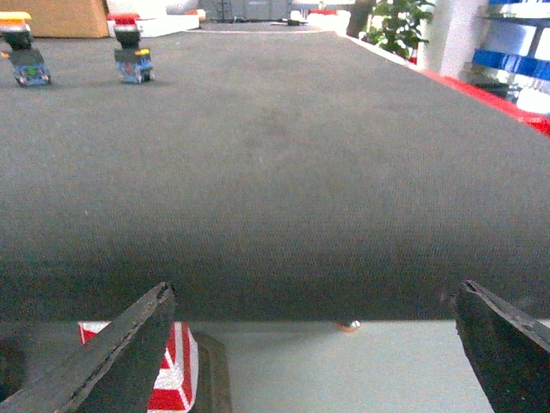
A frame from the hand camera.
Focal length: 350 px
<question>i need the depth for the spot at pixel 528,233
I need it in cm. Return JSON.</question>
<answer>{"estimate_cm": 19.6}</answer>
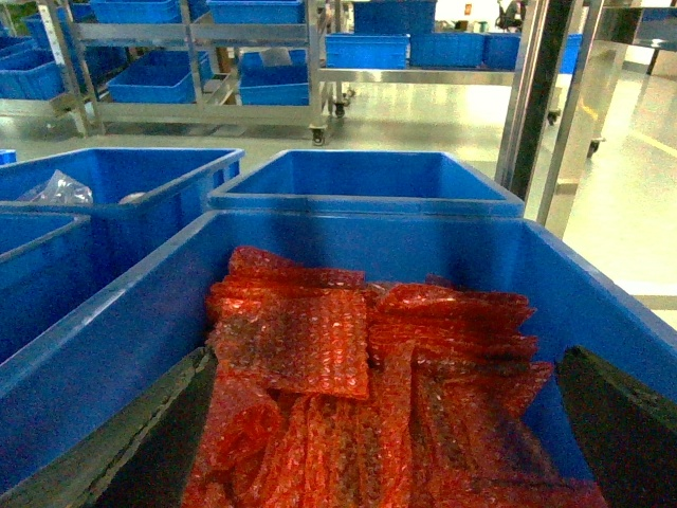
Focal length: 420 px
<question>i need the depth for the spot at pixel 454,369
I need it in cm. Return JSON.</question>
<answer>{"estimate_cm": 35.5}</answer>
